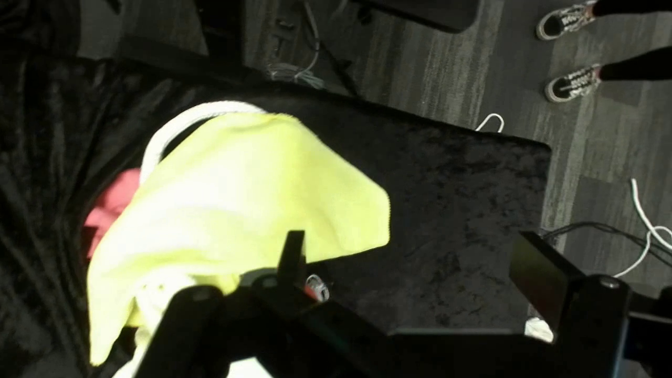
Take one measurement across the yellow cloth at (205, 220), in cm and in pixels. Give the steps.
Physical size ≈ 23.7 cm
Opposite edges: (89, 269), (346, 161)
Size in the image = sqrt((346 - 89)^2 + (269 - 161)^2) = 279 px
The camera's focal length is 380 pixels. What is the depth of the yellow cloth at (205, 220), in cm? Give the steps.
Depth = focal length * physical size / size in the image = 380 * 23.7 / 279 = 32.3 cm
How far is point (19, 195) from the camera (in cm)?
35.7
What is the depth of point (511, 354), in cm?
8.8
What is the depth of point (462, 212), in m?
0.456
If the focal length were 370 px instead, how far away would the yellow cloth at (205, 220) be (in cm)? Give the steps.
Depth = focal length * physical size / size in the image = 370 * 23.7 / 279 = 31.4 cm
